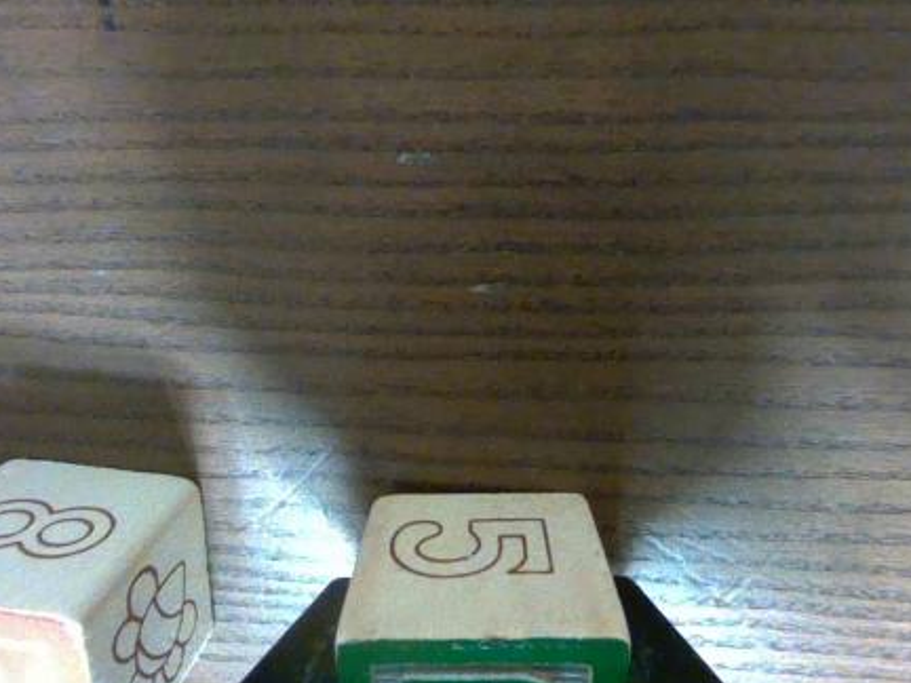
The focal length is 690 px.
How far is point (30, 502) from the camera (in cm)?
9.1
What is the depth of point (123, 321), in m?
0.091
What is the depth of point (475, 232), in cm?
8.3
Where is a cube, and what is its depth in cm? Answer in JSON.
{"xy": [479, 627], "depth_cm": 7.1}
